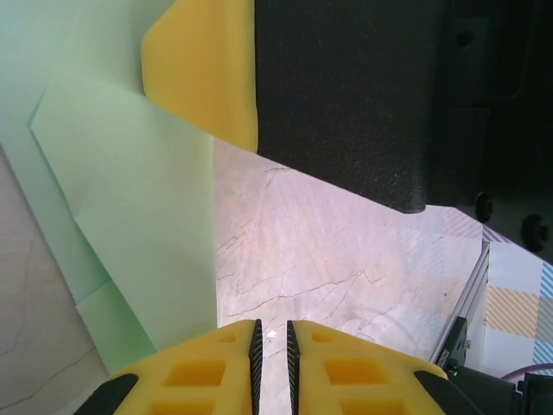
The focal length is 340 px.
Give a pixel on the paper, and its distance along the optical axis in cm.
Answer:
(130, 199), 8.5 cm

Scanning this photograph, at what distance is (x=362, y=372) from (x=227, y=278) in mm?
56

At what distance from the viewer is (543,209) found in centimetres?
5.4

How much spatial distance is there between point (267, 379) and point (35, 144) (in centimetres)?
11.5

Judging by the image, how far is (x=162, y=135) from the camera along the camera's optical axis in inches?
3.56

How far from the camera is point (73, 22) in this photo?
7.2 cm

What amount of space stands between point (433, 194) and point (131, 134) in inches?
2.78

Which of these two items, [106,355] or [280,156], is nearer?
[280,156]

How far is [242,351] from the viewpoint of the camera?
0.070 meters

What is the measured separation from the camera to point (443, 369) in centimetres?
35.8

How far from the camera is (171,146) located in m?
0.093

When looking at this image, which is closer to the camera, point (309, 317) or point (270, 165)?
point (270, 165)

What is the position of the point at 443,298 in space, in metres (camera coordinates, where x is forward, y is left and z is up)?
(0.356, -0.182, -0.095)

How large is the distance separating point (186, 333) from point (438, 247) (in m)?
0.286

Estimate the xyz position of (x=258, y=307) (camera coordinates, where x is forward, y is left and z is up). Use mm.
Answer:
(127, 5, -37)

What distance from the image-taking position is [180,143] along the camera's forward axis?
9.5 centimetres

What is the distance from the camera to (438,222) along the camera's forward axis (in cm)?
31.3

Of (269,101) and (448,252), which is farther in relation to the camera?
(448,252)
